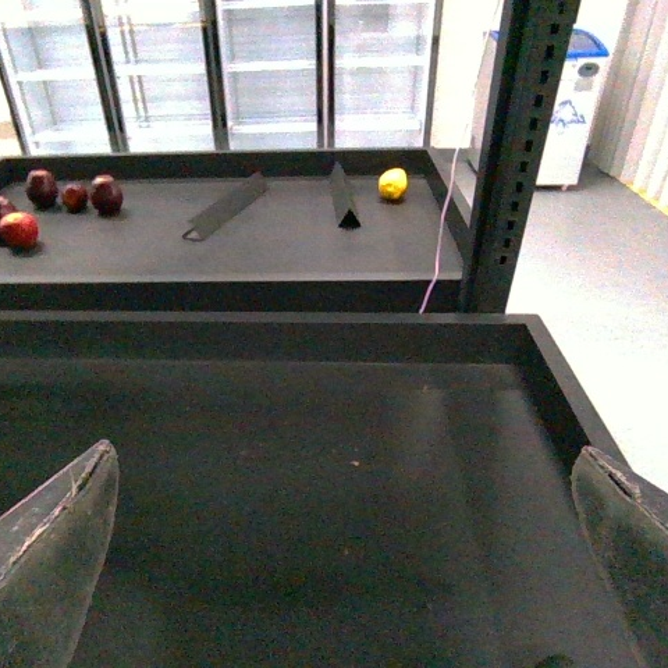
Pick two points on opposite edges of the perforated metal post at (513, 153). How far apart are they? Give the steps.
Physical size ~ 7.0 cm
Edge pixels: (484, 146), (540, 160)
Size in pixels = sqrt((540 - 484)**2 + (160 - 146)**2) = 58 px
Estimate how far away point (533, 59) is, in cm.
60.1
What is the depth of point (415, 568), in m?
0.53
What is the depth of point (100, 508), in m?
0.09
